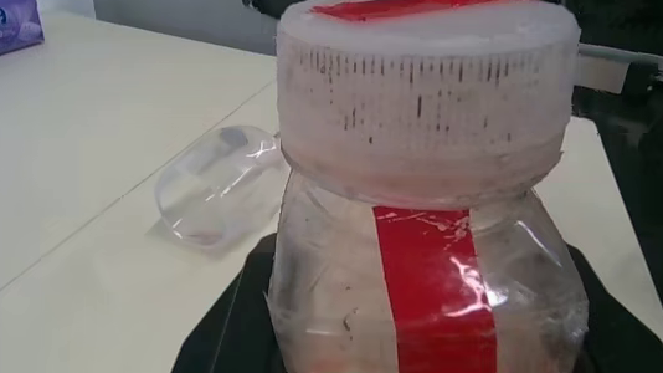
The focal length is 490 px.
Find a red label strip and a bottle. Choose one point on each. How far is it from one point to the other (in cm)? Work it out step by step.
Red label strip: at (443, 322), depth ≈ 5.6 cm
Bottle: at (427, 299), depth ≈ 5.8 cm
Gap across the image ≈ 0.3 cm
Depth gap = 5.8 − 5.6 = 0.2 cm
Total distance = √(gap across the image² + depth gap²) = √(0.3² + 0.2²) = 0.4 cm
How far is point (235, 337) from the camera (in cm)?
6.4
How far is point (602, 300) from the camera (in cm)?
7.0
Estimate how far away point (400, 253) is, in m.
0.06
